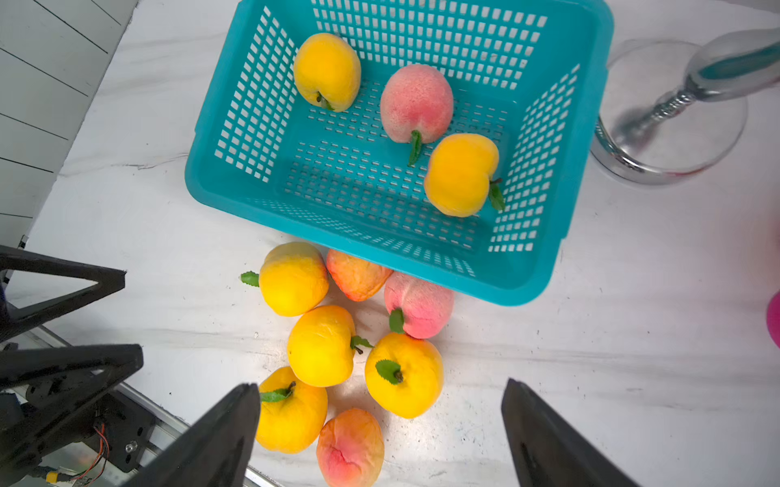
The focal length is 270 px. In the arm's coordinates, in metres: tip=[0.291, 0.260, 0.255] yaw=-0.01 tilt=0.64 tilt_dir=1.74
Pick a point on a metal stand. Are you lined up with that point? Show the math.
Metal stand: at (675, 106)
Spot straight below the gripper: (406, 330)
Error right in the picture ≈ 0.274 m
Error up in the picture ≈ 0.212 m
Picture right, in the arm's axes = (cos(yaw), sin(yaw)) = (cos(-0.01), sin(-0.01)) = (1.000, -0.010)
Picture up, in the arm's axes = (-sin(yaw), cos(yaw)) = (0.010, 1.000)
Move = error right · picture right + error up · picture up = 0.274 · (1.000, -0.010) + 0.212 · (0.010, 1.000) = (0.276, 0.209) m
Goal = tip + move = (0.291, 0.260) + (0.276, 0.209) = (0.567, 0.469) m
Length of the move = √(0.276² + 0.209²) = 0.346 m
Lined up (within 0.02 m)? 0.346 ≥ 0.02, so no
